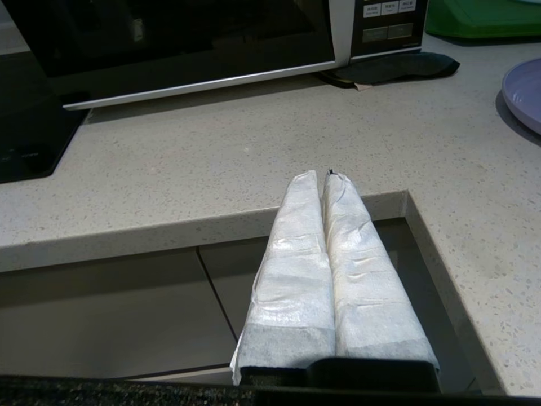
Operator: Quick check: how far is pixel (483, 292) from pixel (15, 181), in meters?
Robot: 0.512 m.
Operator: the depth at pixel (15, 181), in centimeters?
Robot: 45.0 cm.
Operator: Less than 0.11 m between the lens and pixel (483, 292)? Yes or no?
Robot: No.
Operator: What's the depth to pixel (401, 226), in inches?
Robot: 13.8 in.
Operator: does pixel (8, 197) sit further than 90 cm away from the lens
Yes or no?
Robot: No.
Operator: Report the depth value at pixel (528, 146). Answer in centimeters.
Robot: 35.4 cm.
